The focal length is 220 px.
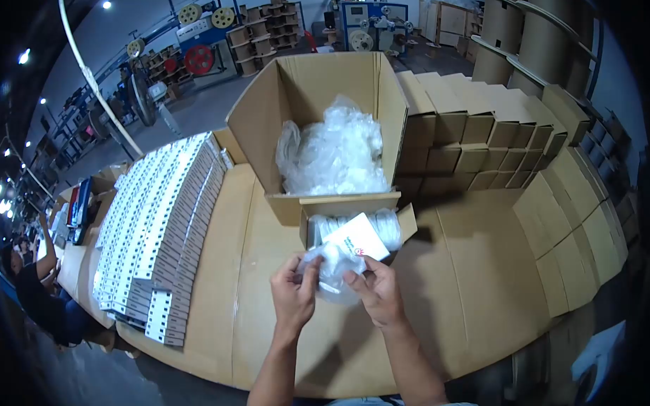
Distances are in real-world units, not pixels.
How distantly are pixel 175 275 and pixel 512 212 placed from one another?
1089 mm

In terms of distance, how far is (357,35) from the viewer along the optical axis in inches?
115.94

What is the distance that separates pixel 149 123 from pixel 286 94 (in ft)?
4.413

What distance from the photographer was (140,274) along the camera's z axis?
386 millimetres

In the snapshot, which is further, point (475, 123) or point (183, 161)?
point (183, 161)

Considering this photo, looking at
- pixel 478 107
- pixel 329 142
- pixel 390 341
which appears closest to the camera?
pixel 390 341

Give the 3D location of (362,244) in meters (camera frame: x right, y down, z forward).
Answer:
(0.063, 0.069, 0.356)

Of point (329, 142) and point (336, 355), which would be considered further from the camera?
point (329, 142)

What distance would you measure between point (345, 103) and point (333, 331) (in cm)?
62.5

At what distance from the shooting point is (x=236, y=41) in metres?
3.307

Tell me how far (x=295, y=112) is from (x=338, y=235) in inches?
17.96

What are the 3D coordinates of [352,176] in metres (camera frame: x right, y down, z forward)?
(0.078, -0.075, 0.599)

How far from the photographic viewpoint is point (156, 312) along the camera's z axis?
1.354ft

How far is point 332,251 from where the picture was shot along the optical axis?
0.997 feet

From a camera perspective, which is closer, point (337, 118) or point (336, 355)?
point (336, 355)

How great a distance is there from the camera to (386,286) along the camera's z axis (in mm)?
298

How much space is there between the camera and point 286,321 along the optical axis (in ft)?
0.914

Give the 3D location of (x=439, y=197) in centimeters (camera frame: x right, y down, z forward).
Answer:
(37.2, -1.8, 64.1)

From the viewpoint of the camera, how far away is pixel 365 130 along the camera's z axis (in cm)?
59.5

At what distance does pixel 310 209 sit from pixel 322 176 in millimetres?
104

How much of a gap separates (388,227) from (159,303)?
65.4cm

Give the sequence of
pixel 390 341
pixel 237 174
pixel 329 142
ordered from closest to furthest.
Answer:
pixel 390 341 < pixel 329 142 < pixel 237 174

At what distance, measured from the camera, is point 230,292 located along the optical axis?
53.5 centimetres
